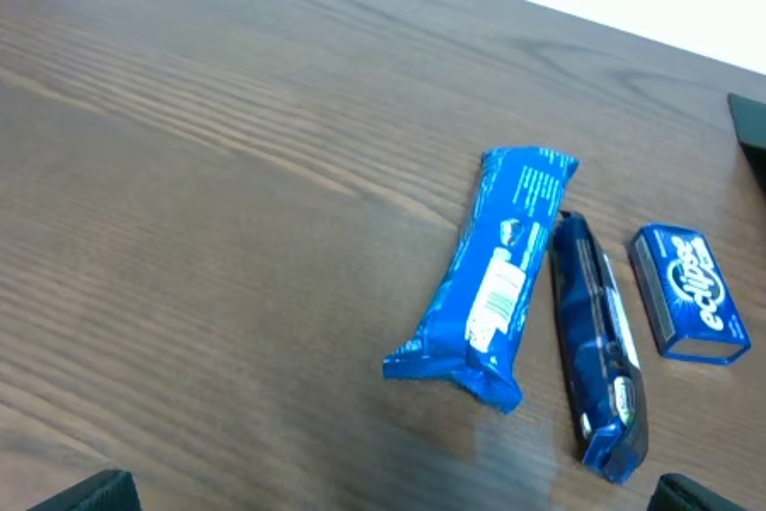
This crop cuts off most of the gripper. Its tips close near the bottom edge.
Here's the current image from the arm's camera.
Question: Gripper needs to go left or right to reach the blue packet at (462, 346)?
Answer: right

Question: How far am I from the small blue Eclipse box at (700, 333), measured at the fingertips (m)? No need to be exact. Just the number.
Answer: 0.23

